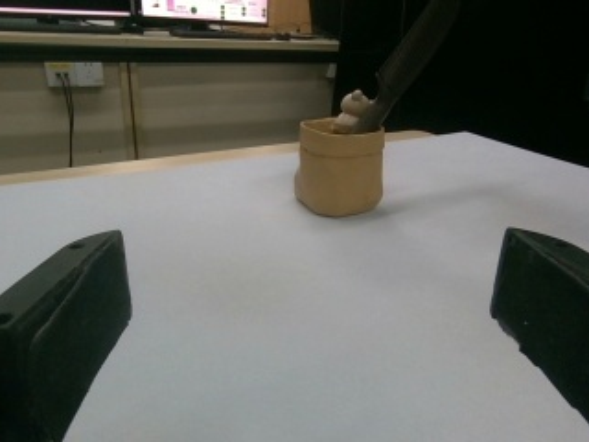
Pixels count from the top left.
### To carry the tan cup at pixel x=339, y=170 over to the wall socket at pixel x=85, y=70, should the arm head toward the right side of the frame? Answer in JSON.
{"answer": "no"}

### If a cursor that belongs on the wall socket at pixel x=85, y=70 sat on the tan cup at pixel x=339, y=170 instead, which way would it be off, right or left? Answer in JSON.
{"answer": "right"}

### Picture a shutter sliding down over the image from the top. Which gets covered first: the wall socket at pixel x=85, y=70 or the tan cup at pixel x=339, y=170? Answer in JSON.
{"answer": "the wall socket"}

### Moving the wall socket at pixel x=85, y=70 and the tan cup at pixel x=339, y=170 only sideways so that one eclipses the other as seen from the camera, which gets eclipsed, the tan cup at pixel x=339, y=170 or the wall socket at pixel x=85, y=70? Answer in JSON.
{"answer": "the wall socket"}

### Which would a tape measure from the camera show a smaller reading for, the tan cup at pixel x=339, y=170 or the wall socket at pixel x=85, y=70? Answer in JSON.
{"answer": "the tan cup"}

